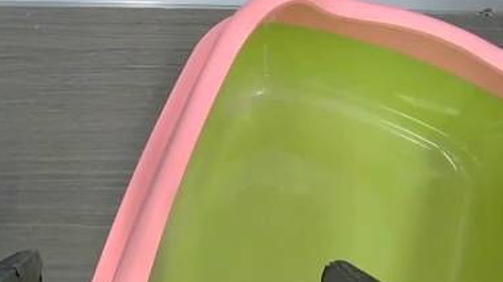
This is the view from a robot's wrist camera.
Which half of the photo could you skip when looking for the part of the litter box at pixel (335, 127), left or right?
Left.
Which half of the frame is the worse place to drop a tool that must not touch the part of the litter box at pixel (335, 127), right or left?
Right.
